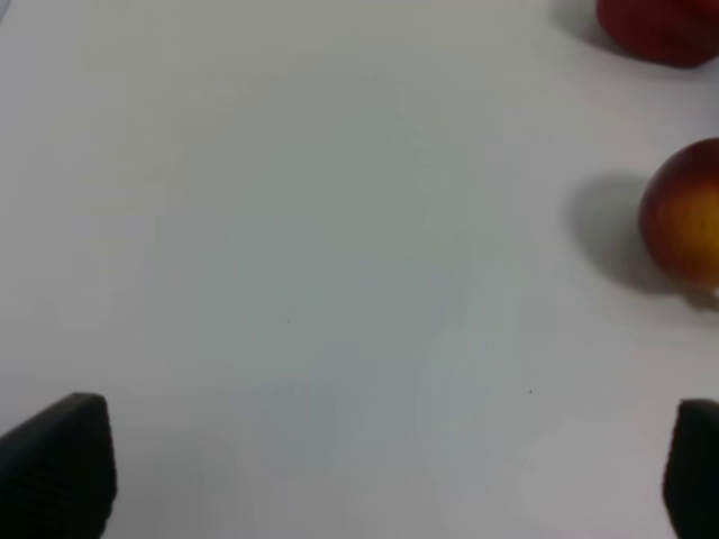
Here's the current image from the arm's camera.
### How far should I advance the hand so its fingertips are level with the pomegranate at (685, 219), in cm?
approx. 23.4 cm

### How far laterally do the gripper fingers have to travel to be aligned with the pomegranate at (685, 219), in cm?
16.3 cm to the right

